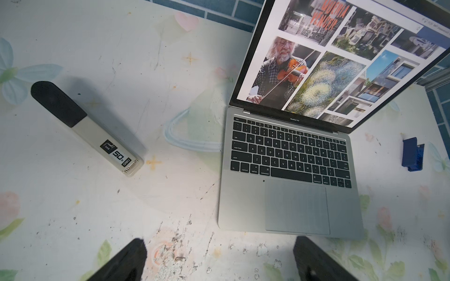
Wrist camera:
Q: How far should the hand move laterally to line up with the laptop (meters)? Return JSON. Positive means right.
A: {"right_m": 0.175}
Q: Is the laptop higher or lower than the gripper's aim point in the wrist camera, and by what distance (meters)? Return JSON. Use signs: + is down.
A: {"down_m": -0.100}
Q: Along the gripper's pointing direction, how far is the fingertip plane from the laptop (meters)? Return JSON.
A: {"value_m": 0.212}
